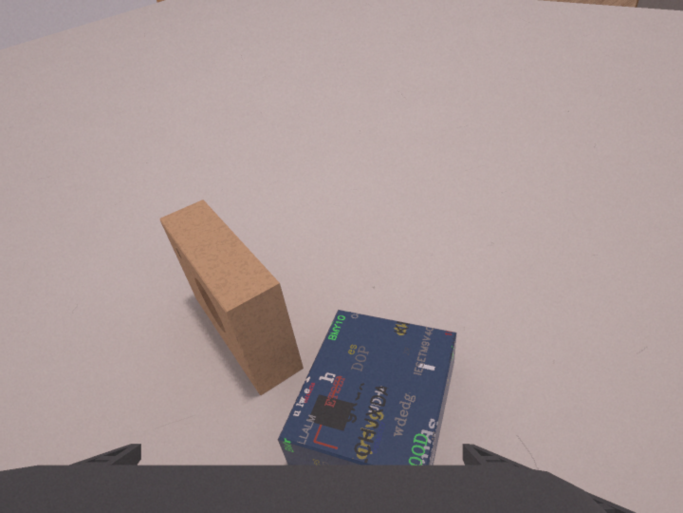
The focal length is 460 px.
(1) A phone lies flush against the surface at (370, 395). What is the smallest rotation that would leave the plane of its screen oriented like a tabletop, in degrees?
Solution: 0
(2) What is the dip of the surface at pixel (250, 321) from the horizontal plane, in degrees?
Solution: 90
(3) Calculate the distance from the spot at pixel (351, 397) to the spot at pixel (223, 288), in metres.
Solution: 0.06
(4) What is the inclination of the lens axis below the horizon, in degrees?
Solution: 41
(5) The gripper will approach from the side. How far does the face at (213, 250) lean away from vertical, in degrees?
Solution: 90
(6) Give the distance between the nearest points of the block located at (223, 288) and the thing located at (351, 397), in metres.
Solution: 0.01
